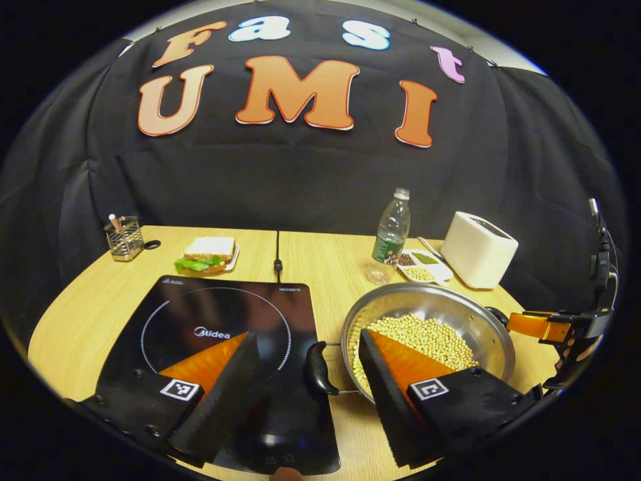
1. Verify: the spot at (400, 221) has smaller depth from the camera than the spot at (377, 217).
Yes
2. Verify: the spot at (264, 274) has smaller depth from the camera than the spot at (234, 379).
No
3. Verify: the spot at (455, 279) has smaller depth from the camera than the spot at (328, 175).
Yes
